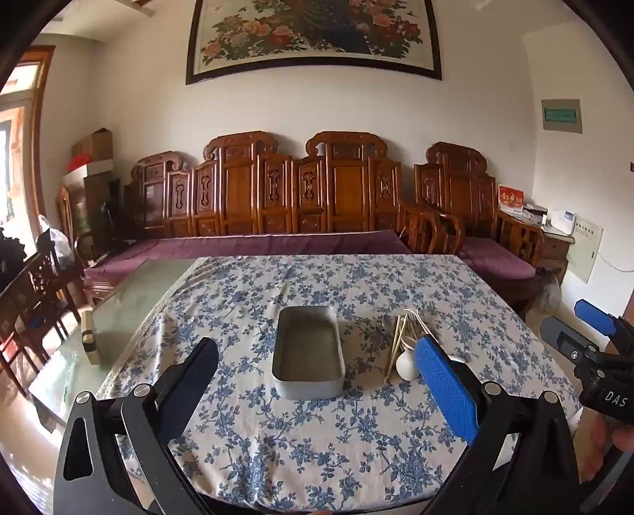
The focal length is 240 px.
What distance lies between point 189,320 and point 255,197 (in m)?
1.085

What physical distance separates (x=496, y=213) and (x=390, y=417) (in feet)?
5.672

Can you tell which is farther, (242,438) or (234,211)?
(234,211)

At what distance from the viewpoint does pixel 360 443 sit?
11.62 inches

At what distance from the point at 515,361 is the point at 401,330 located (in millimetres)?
299

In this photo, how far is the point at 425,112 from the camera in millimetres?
1280

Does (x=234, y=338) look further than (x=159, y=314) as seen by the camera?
No

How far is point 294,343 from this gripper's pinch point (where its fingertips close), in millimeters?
391

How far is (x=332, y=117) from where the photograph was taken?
4.394ft

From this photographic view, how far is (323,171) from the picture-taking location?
1.433 meters

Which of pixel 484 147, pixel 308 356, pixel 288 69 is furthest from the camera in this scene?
pixel 484 147

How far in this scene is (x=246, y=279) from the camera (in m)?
0.753

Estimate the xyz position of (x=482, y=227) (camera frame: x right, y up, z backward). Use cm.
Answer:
(120.1, 30.6, -145.5)

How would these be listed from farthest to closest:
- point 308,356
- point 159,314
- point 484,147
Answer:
point 484,147, point 159,314, point 308,356

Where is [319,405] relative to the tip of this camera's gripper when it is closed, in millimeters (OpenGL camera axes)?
(5, -192, -233)

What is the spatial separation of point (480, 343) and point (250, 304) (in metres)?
0.591

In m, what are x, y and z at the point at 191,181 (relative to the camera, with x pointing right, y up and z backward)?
(-0.864, 0.609, -1.450)

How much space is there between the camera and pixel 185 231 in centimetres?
151.9

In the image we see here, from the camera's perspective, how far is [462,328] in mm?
515

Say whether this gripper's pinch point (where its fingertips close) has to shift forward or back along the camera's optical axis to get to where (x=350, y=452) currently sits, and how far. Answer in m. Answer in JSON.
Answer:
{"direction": "forward", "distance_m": 0.152}

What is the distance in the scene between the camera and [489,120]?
4.034 ft

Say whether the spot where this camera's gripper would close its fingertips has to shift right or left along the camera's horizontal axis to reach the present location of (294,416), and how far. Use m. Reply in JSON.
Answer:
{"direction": "left", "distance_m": 0.036}

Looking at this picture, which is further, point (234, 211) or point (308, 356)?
point (234, 211)

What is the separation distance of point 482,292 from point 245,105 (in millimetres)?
1664

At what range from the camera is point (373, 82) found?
4.000 feet

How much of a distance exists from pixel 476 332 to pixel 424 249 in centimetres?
66.1

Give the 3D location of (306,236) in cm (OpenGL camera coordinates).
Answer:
(-6.2, 19.4, -142.4)
